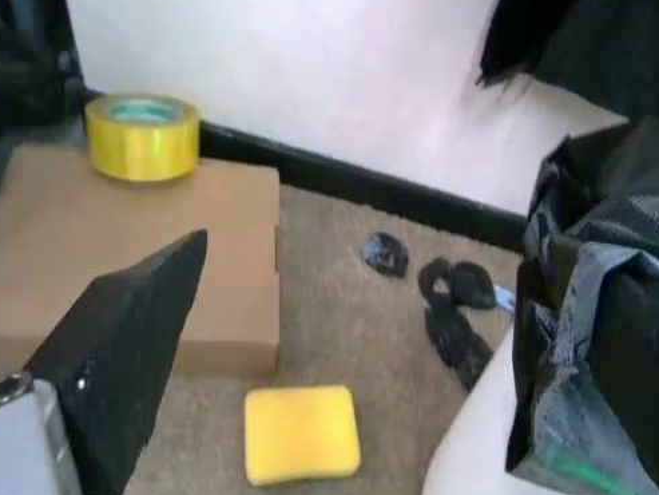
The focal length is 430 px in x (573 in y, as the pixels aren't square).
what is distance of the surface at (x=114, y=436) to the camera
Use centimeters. Depth: 8.3 cm.
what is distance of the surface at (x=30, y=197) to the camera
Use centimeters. Depth: 45.4 cm.
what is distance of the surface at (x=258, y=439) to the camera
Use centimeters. Depth: 42.6 cm.
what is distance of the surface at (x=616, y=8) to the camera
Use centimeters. Depth: 36.9 cm.
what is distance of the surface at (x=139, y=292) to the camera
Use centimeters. Depth: 9.2 cm.
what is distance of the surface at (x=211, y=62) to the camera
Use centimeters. Depth: 52.1 cm.
